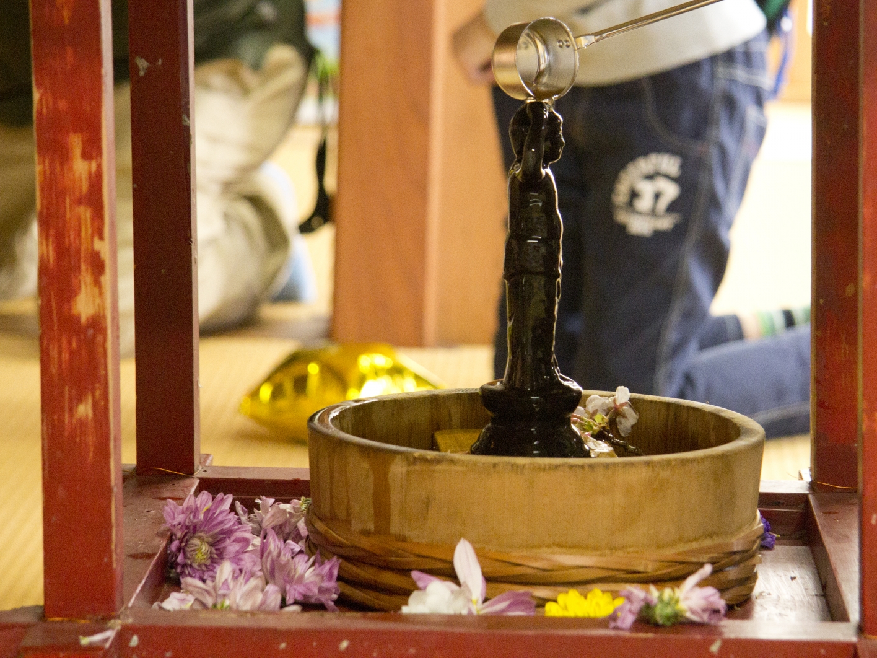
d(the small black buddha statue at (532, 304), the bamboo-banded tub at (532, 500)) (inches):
5.0
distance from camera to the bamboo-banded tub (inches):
36.9
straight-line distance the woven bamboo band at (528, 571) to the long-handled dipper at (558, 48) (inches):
11.0
